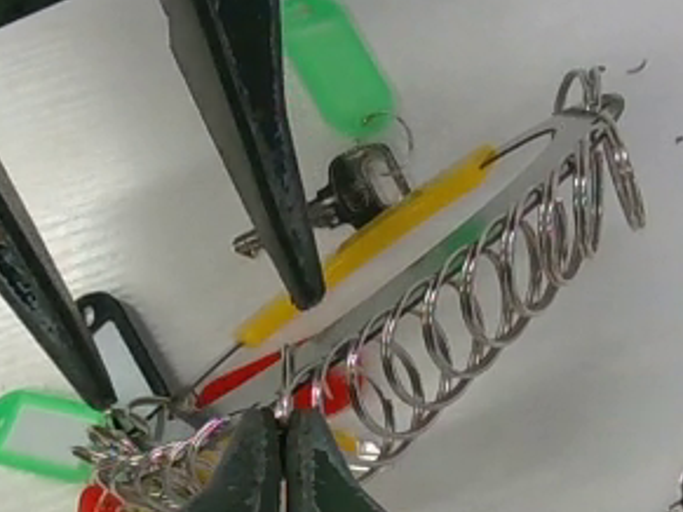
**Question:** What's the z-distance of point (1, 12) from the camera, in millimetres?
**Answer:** Around 173 millimetres.

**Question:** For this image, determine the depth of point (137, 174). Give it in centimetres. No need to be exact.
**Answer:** Close to 27 centimetres.

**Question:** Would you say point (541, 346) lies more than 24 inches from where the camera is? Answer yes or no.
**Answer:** no

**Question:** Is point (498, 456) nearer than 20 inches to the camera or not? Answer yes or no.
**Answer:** yes

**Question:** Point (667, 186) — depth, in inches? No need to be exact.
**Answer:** Close to 10 inches.

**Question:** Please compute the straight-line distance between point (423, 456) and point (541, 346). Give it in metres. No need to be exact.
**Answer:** Around 0.04 metres, point to point.

